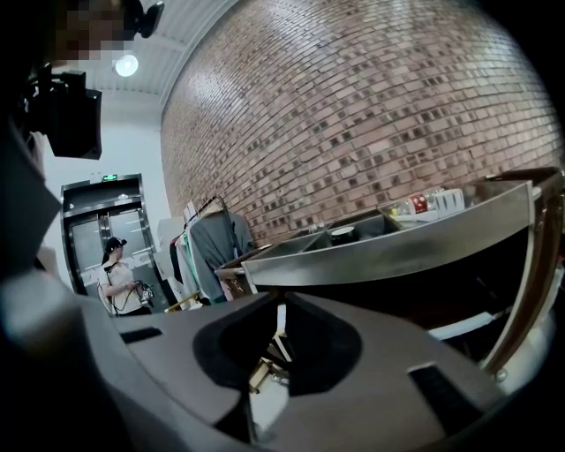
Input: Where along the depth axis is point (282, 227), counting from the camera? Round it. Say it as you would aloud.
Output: Eighty-eight centimetres
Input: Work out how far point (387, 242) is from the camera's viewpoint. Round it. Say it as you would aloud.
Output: Eighteen centimetres
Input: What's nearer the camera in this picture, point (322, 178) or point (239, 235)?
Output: Point (322, 178)
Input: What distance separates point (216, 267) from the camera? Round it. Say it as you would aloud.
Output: Seventy-nine centimetres
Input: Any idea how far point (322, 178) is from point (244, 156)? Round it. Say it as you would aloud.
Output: Sixty-three centimetres
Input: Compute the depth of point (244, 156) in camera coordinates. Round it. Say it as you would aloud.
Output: Ninety-three centimetres
